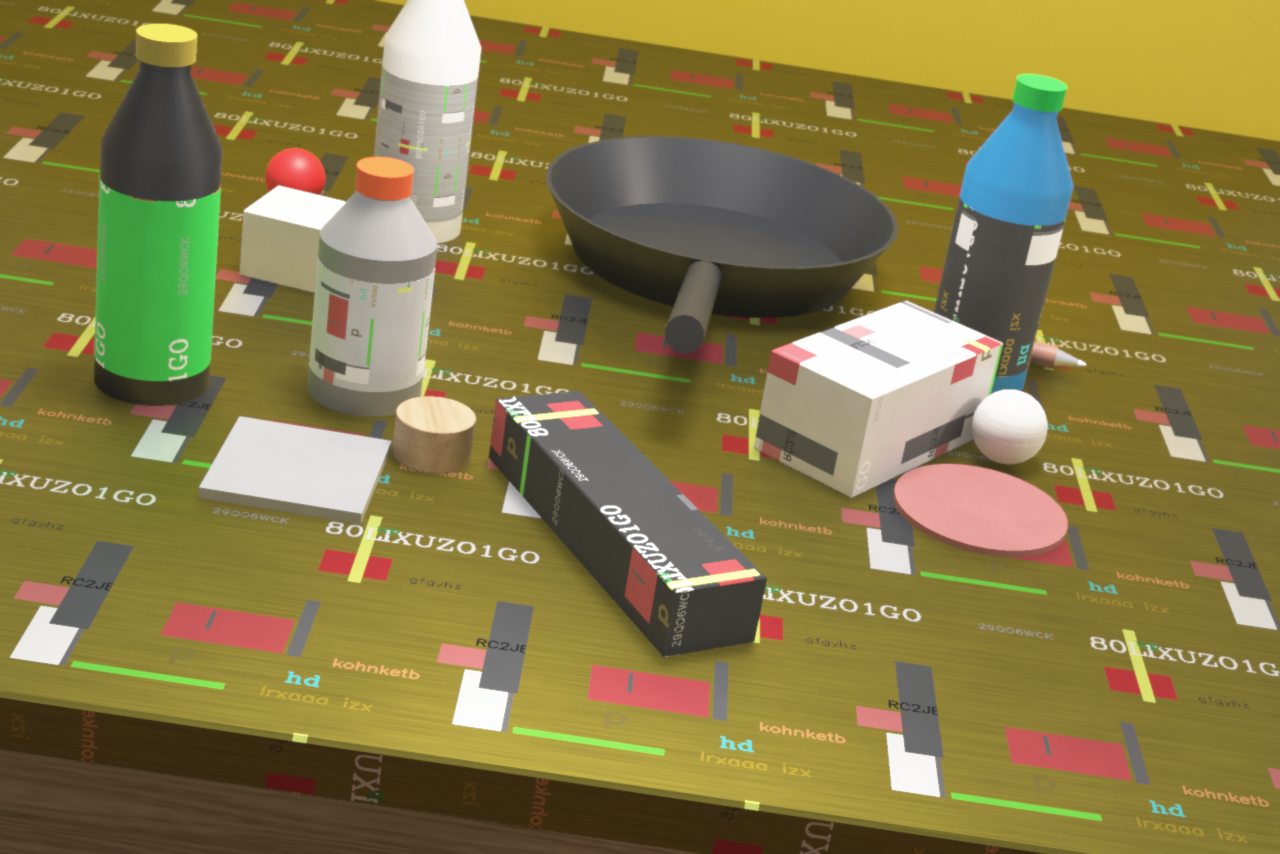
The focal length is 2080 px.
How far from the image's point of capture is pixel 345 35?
176.4cm

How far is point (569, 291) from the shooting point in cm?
133.8

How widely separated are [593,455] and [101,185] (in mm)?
291

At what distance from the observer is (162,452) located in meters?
1.071

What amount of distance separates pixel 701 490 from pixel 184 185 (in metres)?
0.314

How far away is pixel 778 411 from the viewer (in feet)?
3.785

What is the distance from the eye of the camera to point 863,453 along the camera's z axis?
1125mm

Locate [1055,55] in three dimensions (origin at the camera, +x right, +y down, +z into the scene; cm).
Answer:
(37.2, -33.2, 186.2)

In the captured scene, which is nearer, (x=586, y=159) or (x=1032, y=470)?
(x=1032, y=470)

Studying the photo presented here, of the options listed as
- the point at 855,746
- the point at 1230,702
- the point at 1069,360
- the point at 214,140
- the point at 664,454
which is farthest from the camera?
the point at 1069,360

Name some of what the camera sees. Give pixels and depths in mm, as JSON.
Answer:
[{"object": "bottle", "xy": [372, 296], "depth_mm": 1108}, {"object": "ball", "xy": [1009, 427], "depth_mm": 1176}]

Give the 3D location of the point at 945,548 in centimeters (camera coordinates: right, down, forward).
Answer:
(16.2, 6.4, 110.0)

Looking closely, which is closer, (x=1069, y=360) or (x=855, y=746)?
(x=855, y=746)

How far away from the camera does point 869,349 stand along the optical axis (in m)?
1.165

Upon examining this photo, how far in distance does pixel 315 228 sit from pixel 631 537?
0.375m

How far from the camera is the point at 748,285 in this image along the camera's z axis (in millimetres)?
1314

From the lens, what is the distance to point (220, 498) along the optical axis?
1035 mm

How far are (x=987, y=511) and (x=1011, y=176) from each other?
0.702 feet
